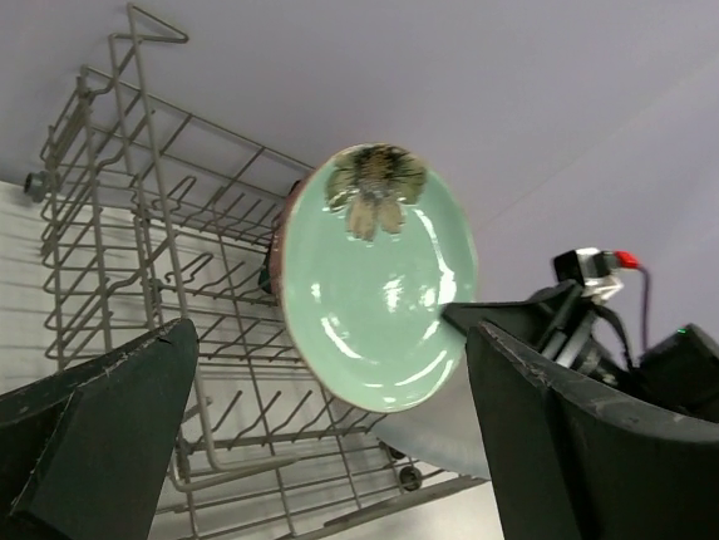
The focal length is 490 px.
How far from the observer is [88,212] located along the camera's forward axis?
0.56 meters

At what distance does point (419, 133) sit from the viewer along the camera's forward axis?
2.390 feet

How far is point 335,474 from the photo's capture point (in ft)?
2.04

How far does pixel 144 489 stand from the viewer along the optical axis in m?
0.11

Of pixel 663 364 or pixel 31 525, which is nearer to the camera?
pixel 31 525

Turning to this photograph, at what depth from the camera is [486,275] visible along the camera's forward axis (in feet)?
3.30

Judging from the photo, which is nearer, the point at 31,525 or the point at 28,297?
the point at 31,525

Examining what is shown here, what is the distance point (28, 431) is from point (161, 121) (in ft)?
1.80

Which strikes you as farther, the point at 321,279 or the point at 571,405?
the point at 321,279

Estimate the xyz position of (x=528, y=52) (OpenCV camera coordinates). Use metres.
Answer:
(0.227, -0.292, 0.666)

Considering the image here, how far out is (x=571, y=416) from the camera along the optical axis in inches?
3.13

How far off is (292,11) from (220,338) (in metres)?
0.38

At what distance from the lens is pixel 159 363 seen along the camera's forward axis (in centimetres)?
12.2

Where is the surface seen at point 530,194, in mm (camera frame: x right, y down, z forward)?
(334, -149, 974)

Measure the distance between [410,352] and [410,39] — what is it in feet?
1.29

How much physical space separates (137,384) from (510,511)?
0.09m

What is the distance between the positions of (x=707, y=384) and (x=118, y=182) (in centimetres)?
62.4

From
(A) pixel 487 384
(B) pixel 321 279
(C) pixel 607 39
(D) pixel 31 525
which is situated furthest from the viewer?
(C) pixel 607 39

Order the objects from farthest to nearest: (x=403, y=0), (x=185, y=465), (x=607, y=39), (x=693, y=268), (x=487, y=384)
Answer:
(x=693, y=268)
(x=607, y=39)
(x=403, y=0)
(x=185, y=465)
(x=487, y=384)

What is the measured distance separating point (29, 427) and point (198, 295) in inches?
22.41

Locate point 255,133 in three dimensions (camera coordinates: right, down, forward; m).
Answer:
(-0.131, -0.171, 0.619)

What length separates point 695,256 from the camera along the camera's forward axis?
0.79 metres

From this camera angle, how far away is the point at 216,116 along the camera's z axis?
576 mm
